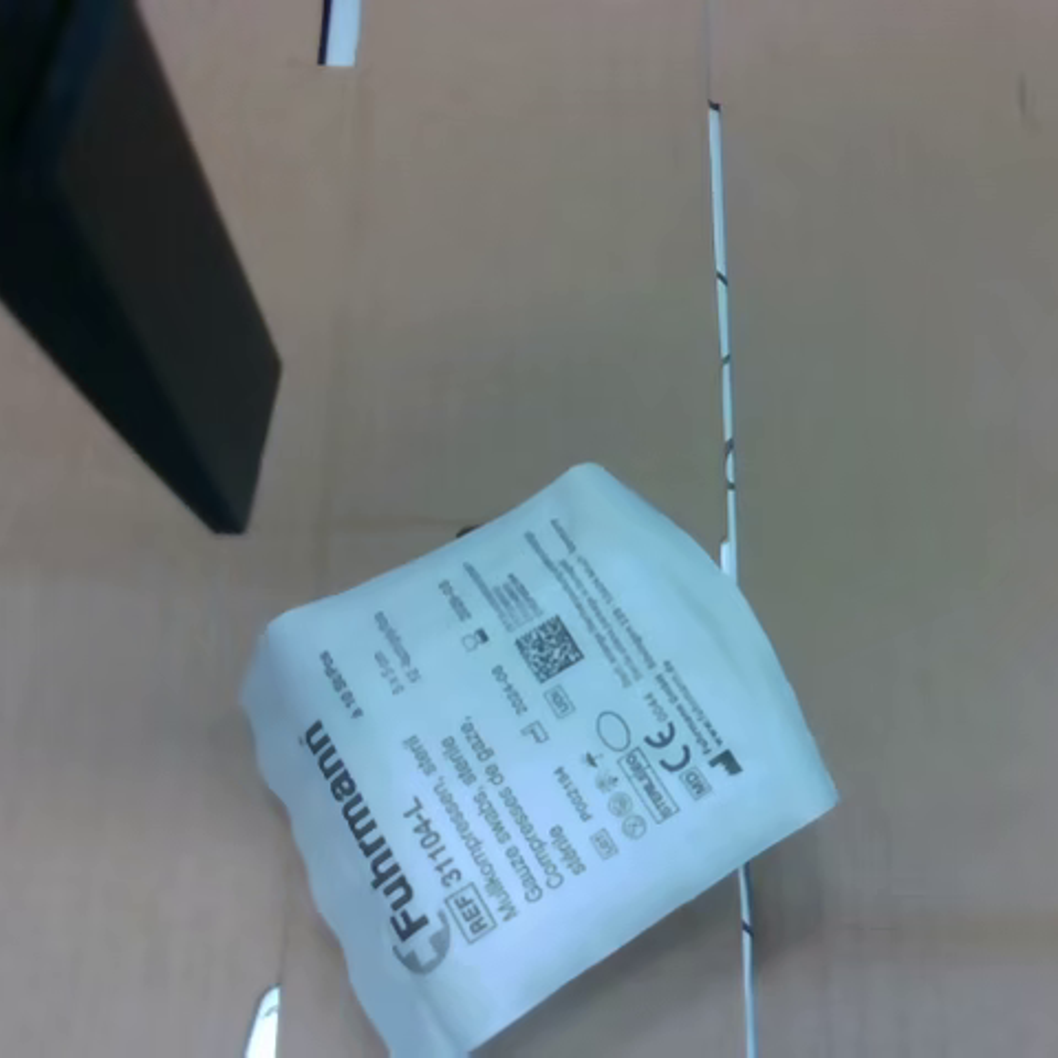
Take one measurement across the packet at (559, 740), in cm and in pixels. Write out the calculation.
Physical size: about 8.1 cm
Edges: (307, 868), (766, 637)
Size in pixels = sqrt((766 - 307)^2 + (868 - 637)^2) = 514 px
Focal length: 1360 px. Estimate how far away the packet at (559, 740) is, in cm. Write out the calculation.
Distance from the camera = focal length * physical size / size in pixels = 1360 * 8.1 / 514 = 21.4 cm
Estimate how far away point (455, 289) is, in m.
0.28
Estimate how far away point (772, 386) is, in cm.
27.6
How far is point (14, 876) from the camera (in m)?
0.22
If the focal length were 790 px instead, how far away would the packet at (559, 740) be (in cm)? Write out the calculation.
Distance from the camera = focal length * physical size / size in pixels = 790 * 8.1 / 514 = 12.4 cm
